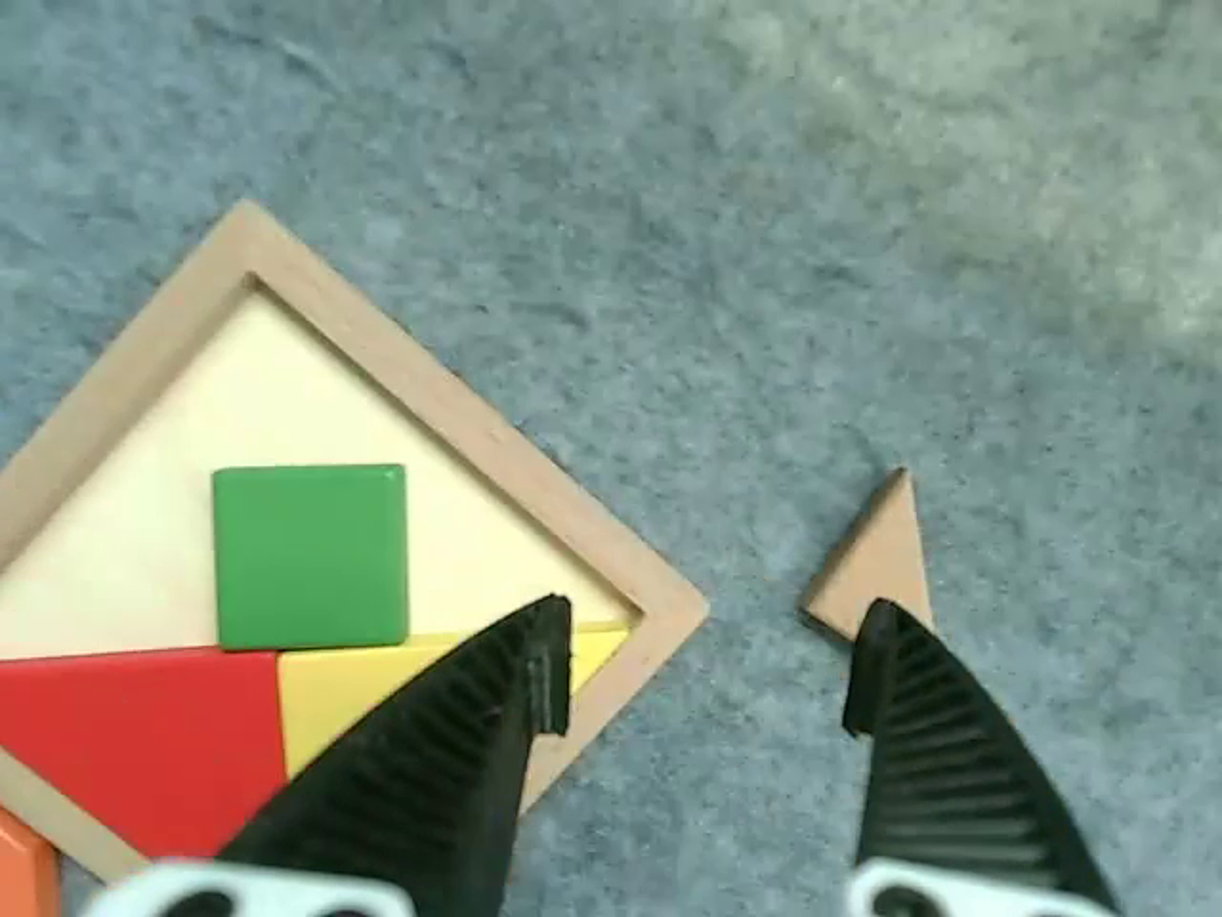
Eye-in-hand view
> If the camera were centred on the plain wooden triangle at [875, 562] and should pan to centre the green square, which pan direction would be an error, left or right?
right
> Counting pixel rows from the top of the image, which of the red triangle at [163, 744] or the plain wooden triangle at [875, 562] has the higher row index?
the red triangle
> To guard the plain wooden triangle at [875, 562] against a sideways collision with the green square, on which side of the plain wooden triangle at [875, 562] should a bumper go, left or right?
left
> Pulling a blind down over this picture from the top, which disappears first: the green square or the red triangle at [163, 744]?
the green square
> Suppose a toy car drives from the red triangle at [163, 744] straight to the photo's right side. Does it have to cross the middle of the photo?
yes
